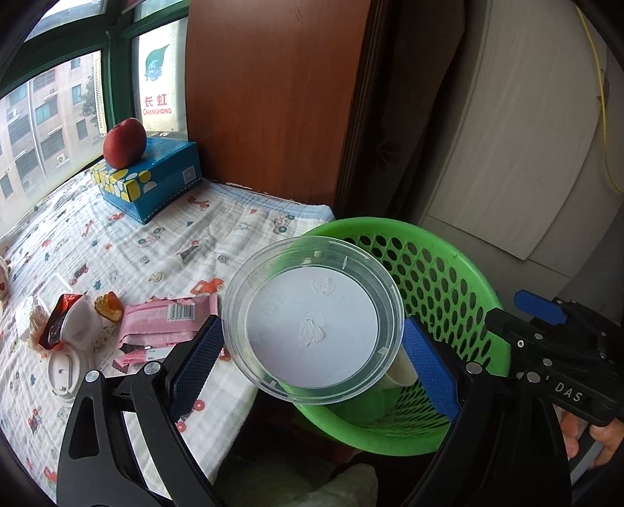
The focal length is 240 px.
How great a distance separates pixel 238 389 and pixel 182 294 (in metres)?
0.131

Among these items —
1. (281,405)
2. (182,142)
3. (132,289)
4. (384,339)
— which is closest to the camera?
(384,339)

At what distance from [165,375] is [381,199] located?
27.60 inches

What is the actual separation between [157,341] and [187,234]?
0.583ft

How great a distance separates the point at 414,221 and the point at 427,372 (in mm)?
628

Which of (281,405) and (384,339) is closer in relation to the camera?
(384,339)

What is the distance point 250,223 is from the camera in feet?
1.103

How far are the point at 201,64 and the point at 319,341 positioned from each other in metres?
0.425

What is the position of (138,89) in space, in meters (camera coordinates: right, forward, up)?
(-0.575, 0.487, 0.534)

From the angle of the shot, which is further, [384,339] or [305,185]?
[305,185]

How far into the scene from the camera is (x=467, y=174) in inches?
17.87

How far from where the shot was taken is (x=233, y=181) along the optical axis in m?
0.412

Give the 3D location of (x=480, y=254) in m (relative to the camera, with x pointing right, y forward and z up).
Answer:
(0.471, 0.565, -0.008)

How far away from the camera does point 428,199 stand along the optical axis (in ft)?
1.812

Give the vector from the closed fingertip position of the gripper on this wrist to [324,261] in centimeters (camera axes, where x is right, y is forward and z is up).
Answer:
(0.6, 0.8, 2.9)

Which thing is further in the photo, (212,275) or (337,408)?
(337,408)

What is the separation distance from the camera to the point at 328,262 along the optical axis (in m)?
0.139

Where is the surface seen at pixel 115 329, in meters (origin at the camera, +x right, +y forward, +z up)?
(-0.235, 0.200, -0.091)

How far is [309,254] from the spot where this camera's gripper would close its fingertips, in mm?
35

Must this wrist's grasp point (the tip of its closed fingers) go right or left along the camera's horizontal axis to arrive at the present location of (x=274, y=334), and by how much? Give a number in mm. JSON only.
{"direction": "left", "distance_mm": 21}

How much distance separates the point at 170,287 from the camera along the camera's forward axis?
0.836 ft

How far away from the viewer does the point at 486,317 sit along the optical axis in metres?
0.138

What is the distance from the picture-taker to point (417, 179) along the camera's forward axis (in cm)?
68.7

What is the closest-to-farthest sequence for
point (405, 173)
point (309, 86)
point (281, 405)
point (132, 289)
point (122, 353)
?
point (122, 353) < point (132, 289) < point (309, 86) < point (281, 405) < point (405, 173)

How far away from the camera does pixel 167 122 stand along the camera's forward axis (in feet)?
2.451

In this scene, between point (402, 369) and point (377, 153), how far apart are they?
0.520 meters

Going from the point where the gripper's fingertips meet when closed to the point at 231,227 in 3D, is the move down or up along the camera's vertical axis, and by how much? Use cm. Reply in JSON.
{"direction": "up", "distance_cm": 7.1}
